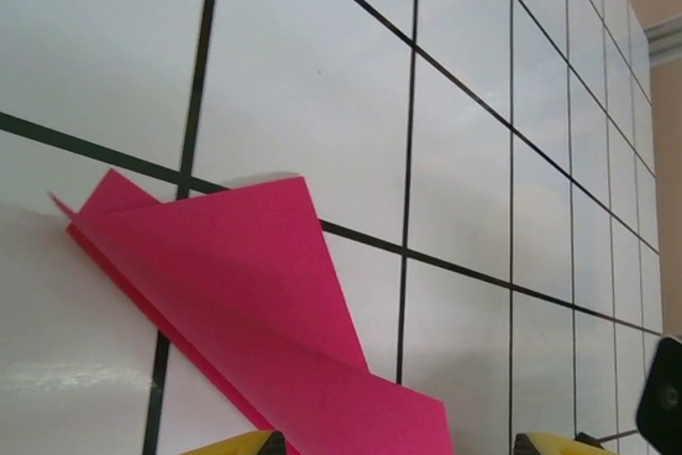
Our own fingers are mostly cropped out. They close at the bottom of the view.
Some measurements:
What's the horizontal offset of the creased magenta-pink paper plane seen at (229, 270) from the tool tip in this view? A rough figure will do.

Just about 5 centimetres left.

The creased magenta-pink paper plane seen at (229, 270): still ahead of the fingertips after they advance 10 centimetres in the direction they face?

no

